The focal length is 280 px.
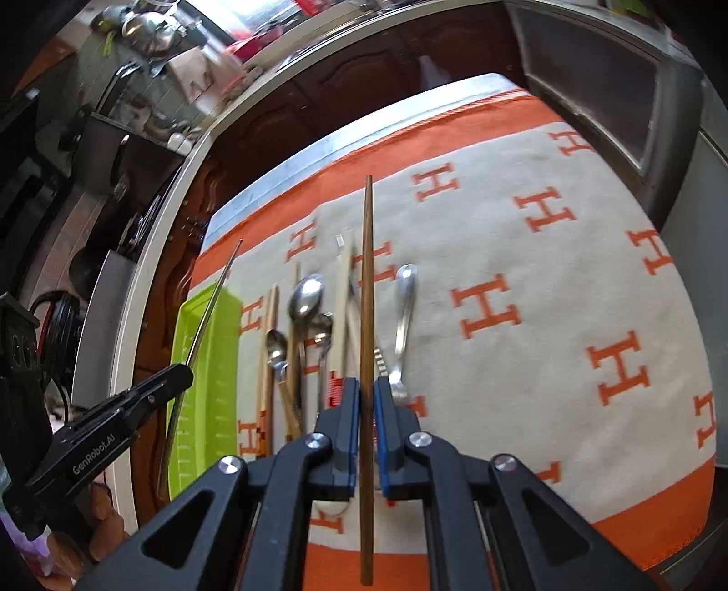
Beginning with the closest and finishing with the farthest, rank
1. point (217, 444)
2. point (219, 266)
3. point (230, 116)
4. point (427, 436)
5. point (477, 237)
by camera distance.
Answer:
1. point (427, 436)
2. point (477, 237)
3. point (217, 444)
4. point (219, 266)
5. point (230, 116)

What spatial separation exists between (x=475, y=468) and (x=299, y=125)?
1.015m

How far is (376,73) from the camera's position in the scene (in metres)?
0.626

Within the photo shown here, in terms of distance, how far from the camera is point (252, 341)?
312 mm

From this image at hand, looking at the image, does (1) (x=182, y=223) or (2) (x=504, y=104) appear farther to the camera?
(1) (x=182, y=223)

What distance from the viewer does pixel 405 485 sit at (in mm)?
65

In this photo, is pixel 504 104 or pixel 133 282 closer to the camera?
pixel 504 104

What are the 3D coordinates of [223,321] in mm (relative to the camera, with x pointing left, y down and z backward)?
(171, 9, -306)

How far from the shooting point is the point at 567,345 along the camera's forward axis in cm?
15.8

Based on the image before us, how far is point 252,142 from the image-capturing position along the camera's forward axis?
0.797 meters

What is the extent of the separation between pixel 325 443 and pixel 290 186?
0.431 m

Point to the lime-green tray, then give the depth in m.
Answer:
(206,387), 0.257 m

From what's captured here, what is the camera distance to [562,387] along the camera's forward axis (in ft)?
0.495

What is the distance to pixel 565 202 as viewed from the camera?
0.188 meters

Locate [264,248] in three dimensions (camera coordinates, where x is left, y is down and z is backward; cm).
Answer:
(14.4, -9.2, -37.0)

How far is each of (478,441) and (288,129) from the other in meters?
1.004

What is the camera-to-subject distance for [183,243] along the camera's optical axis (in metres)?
0.588

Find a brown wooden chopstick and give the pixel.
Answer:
(367, 273)

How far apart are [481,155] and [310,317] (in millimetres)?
253
